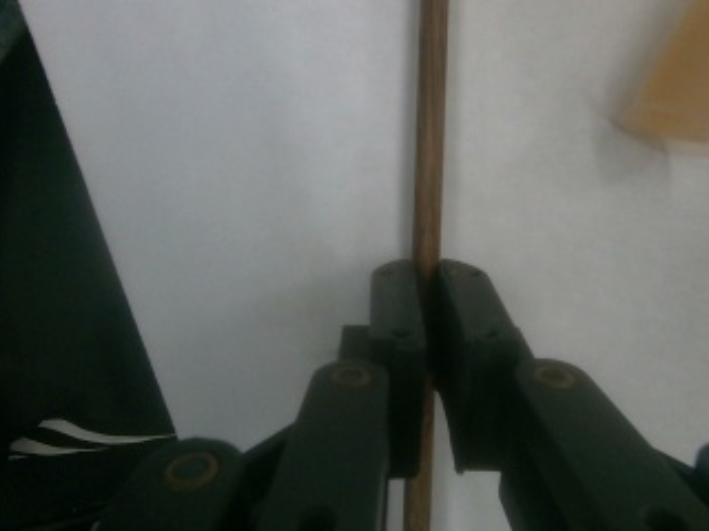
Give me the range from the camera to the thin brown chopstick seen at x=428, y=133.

4.1 inches

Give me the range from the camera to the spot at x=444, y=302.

3.4 inches

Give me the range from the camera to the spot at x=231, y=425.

4.7 inches

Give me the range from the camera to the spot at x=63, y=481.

10.4 inches

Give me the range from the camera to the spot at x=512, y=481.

2.7 inches

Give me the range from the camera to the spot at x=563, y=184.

4.2 inches

